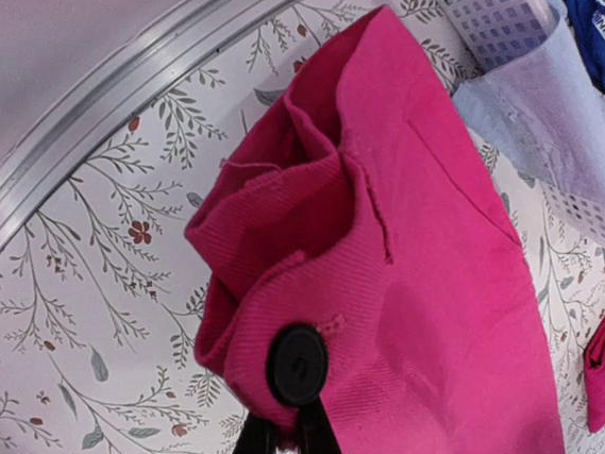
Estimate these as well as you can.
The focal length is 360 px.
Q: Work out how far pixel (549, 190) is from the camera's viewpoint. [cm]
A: Maybe 27.0 cm.
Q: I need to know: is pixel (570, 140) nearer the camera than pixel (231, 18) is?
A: Yes
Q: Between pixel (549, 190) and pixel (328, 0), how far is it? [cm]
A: It comes to 24.1 cm.
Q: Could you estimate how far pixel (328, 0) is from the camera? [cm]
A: That's 20.4 cm.
